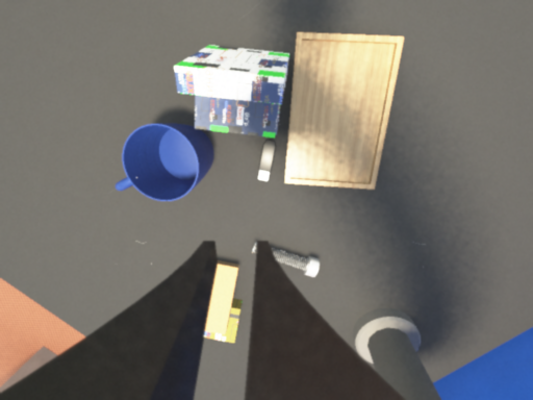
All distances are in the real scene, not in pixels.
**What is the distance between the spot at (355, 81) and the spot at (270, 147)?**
0.116 meters

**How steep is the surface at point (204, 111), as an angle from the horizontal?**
0°

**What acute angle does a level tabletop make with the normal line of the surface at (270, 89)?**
70°

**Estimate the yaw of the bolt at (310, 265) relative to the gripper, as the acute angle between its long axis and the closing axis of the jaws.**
19°

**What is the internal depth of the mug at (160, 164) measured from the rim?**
0.068 meters

